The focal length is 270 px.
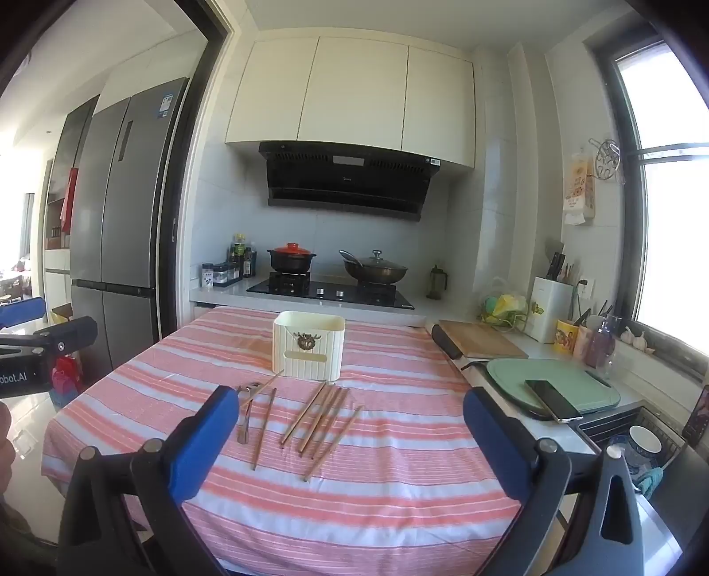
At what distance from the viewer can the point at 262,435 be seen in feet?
1.30

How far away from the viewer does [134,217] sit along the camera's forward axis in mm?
924

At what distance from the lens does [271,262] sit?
132.6 cm

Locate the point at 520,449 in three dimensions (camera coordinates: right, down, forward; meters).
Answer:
(0.055, 0.046, 0.066)

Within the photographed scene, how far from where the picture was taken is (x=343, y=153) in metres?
1.14

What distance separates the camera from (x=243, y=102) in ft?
3.42

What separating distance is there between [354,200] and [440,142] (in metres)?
0.57

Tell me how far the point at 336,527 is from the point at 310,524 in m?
0.03

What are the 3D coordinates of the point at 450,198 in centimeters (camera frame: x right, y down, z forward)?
(61.1, -65.1, 147.4)

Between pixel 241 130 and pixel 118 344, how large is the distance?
1.30 meters

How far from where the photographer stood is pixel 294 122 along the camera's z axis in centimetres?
108.2

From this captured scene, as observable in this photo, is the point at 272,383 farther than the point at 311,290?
No

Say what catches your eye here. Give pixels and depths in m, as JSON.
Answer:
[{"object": "wooden board", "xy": [479, 339], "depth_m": 0.795}, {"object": "green mat", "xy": [554, 376], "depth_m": 0.535}, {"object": "phone", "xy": [554, 401], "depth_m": 0.408}]

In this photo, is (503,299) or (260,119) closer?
(503,299)

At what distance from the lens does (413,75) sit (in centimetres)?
101.3

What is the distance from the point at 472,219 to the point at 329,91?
3.155 ft

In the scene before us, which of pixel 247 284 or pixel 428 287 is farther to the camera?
pixel 428 287

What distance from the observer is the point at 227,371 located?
1.911 ft
